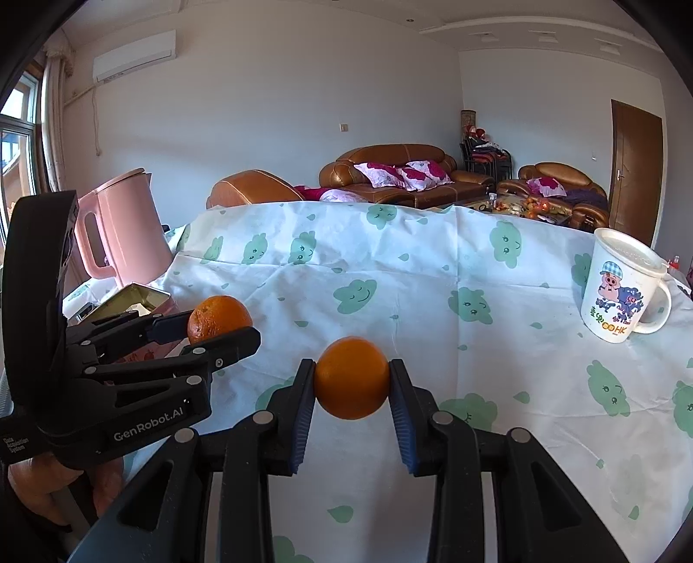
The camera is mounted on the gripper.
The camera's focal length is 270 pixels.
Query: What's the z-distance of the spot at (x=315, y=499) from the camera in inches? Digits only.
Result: 4.6
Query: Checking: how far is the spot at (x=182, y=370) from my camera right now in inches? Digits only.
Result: 4.1
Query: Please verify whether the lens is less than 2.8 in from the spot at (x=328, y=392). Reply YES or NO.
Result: NO
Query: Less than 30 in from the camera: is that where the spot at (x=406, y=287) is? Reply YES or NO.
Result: YES
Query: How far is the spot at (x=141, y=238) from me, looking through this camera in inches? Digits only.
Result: 14.5
